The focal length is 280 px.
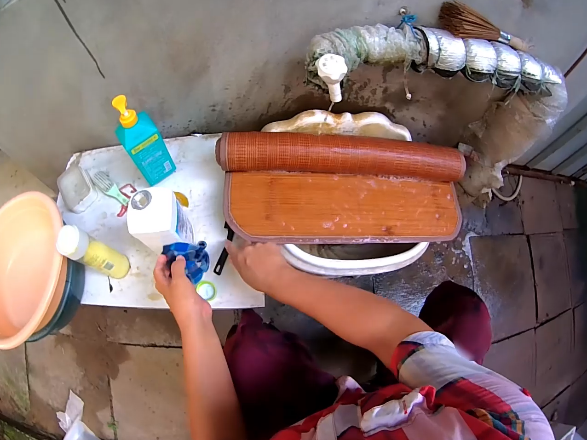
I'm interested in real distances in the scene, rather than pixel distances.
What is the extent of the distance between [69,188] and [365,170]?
0.76 m

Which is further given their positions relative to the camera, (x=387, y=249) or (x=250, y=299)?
(x=387, y=249)

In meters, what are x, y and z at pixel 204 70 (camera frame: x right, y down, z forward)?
(-0.174, -0.314, 0.506)

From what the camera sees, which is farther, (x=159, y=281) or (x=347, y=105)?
(x=347, y=105)

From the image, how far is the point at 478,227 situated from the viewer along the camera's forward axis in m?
1.16

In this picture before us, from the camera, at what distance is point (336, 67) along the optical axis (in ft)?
1.18

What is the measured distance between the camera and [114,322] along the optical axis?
85.1cm

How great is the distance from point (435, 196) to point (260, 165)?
1.478ft

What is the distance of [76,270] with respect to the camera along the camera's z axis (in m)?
0.46

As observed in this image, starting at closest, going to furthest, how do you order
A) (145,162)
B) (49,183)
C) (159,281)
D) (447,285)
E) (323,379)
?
(159,281)
(323,379)
(145,162)
(447,285)
(49,183)

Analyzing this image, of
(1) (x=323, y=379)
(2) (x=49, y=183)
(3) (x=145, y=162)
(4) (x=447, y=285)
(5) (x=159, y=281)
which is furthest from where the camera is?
(2) (x=49, y=183)

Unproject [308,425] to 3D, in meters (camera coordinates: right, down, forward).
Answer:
(0.028, 0.266, 0.298)

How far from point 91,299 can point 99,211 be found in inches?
9.14

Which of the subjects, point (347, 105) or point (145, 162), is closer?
point (145, 162)

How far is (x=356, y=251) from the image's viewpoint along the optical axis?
2.731 feet

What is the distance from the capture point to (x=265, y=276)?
0.46 metres

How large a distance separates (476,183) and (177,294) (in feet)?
3.10

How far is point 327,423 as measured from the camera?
0.824 ft

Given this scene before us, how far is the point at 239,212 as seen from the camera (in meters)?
0.57

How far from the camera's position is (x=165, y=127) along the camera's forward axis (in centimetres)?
66.2

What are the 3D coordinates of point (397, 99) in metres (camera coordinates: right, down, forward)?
(0.270, -0.307, 0.641)

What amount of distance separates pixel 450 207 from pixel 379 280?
0.45 meters

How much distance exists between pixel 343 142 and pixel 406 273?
67.0 cm
